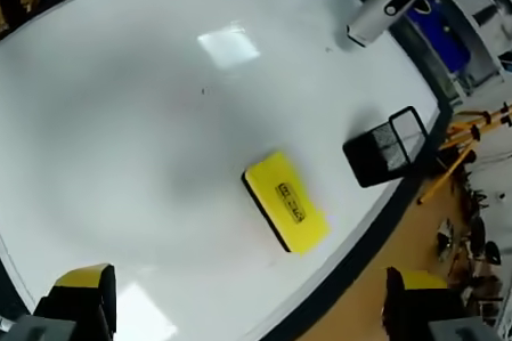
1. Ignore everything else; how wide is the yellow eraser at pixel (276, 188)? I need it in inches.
2.1
